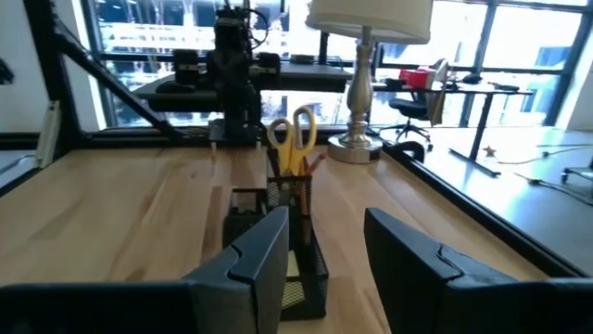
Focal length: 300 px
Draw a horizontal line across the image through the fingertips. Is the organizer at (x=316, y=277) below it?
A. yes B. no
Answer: A. yes
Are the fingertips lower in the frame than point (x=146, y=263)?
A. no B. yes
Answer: A. no
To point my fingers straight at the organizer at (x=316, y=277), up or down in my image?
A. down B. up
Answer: A. down
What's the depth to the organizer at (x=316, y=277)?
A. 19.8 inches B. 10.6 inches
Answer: B. 10.6 inches
